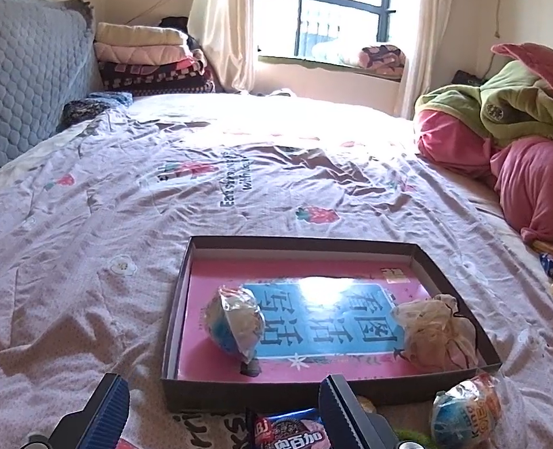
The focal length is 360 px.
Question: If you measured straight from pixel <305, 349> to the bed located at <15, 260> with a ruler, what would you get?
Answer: 37.5 centimeters

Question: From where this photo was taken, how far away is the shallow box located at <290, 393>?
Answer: 23.9 centimeters

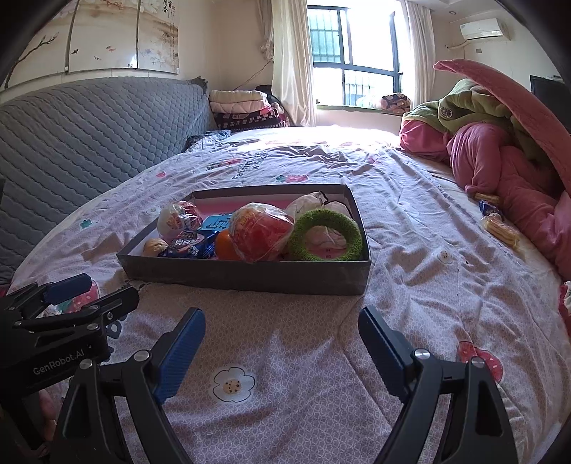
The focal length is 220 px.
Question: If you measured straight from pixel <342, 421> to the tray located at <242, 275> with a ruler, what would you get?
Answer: 15.0 centimeters

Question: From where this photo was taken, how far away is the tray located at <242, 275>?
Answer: 20.2 centimeters

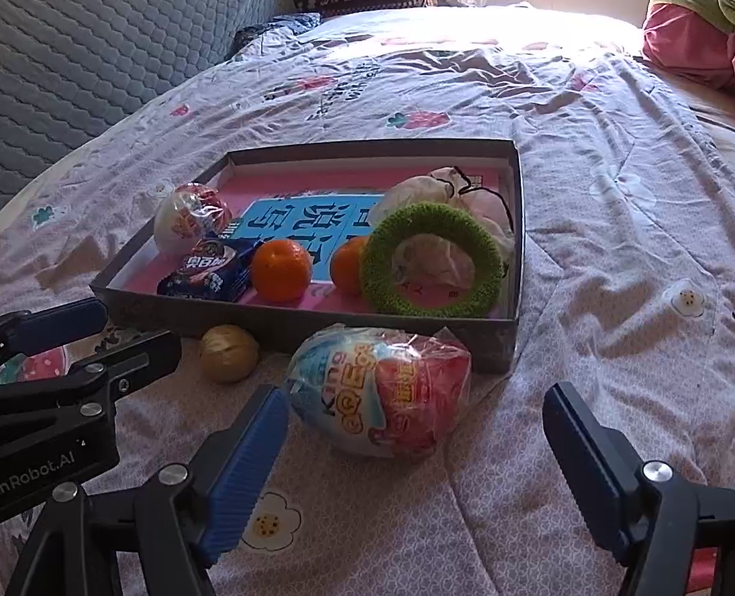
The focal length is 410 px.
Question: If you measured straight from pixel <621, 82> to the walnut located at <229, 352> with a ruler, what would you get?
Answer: 68.0 centimeters

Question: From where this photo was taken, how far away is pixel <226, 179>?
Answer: 42.5 centimeters

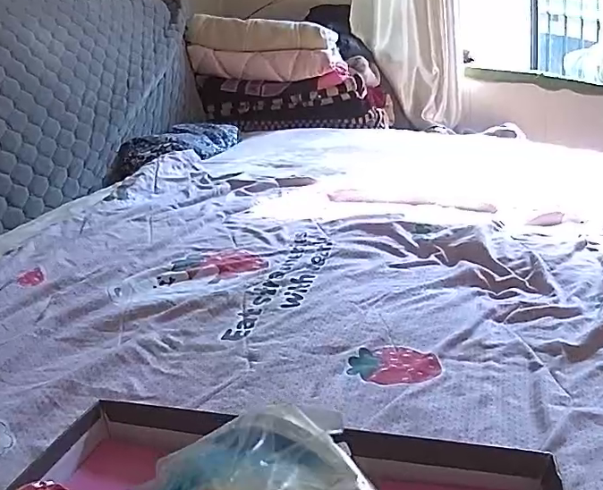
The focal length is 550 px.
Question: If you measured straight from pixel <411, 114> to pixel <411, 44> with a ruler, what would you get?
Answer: 34.8 centimeters

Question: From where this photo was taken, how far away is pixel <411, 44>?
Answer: 246.3 centimeters

